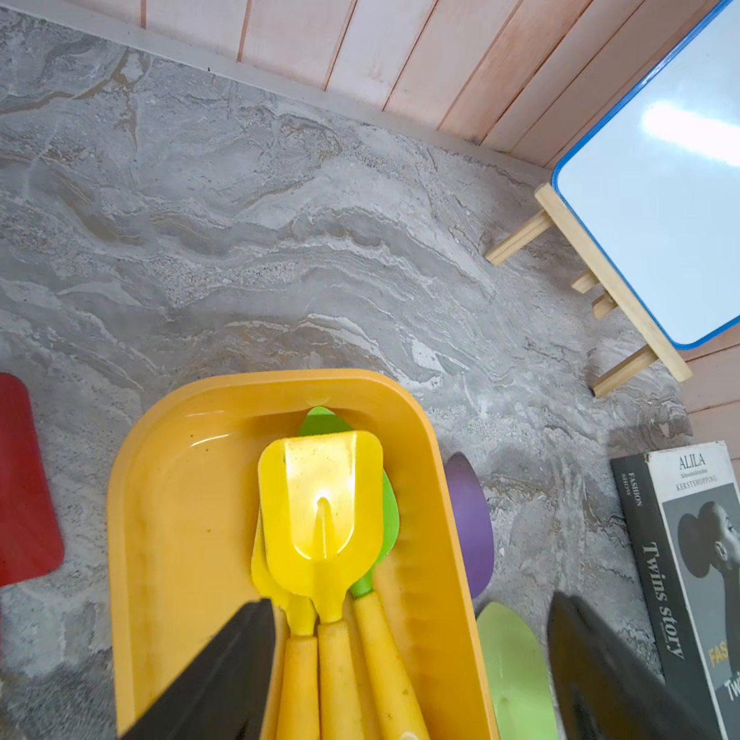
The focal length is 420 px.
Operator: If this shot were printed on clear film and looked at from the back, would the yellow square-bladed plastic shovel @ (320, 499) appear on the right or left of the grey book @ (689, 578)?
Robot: Right.
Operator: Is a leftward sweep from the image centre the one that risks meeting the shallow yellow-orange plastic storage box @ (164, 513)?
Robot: Yes.
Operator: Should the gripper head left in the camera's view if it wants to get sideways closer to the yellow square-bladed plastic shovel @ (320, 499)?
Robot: Yes.
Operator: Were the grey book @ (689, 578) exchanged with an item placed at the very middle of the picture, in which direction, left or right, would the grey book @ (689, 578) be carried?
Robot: Left.
